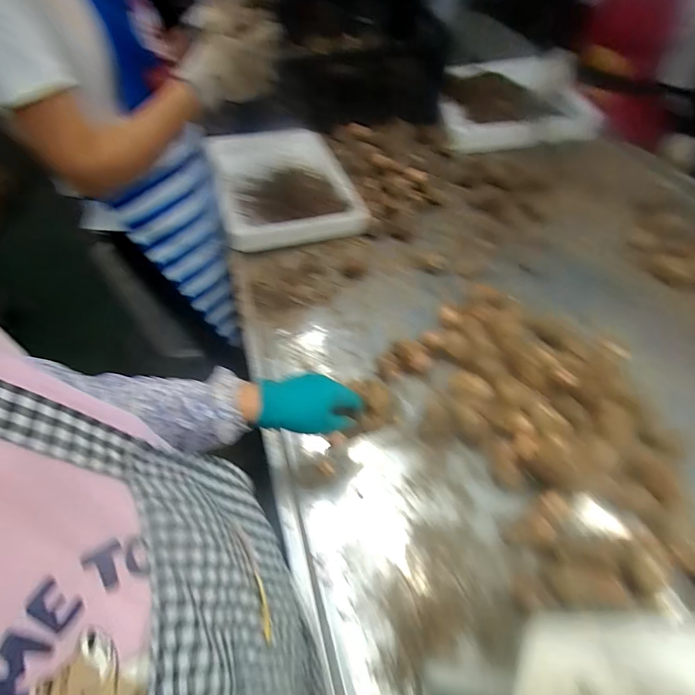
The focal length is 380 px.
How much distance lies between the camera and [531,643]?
341mm

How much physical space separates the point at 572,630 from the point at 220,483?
34.1 cm

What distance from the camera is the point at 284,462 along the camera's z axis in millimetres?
548

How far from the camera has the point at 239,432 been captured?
413mm

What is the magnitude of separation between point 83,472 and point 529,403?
21.23 inches

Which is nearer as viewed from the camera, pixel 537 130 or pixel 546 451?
pixel 546 451

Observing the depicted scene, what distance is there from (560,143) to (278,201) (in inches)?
33.93

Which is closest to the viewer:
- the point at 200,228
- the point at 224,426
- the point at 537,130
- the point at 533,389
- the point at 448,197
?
the point at 224,426

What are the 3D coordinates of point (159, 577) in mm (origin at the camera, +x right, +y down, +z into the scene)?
(-95, 116, 191)

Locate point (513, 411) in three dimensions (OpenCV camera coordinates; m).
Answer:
(0.241, 0.094, 0.548)

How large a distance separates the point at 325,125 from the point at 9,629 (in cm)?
141.8

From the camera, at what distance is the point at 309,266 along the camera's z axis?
83.9 cm

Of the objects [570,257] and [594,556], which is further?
[570,257]

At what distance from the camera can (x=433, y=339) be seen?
0.64 meters

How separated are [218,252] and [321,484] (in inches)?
22.44

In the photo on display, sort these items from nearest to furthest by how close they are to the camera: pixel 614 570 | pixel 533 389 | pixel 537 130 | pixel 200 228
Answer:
pixel 614 570
pixel 533 389
pixel 200 228
pixel 537 130

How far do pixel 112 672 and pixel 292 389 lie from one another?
0.29 m

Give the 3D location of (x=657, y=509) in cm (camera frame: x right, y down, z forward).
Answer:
(39.2, 20.5, 47.7)

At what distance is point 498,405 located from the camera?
1.838ft

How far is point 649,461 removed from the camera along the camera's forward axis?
50.9 cm

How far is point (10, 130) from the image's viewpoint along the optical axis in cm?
58.5

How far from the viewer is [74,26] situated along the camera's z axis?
57.2cm

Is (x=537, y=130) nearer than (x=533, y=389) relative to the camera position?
No
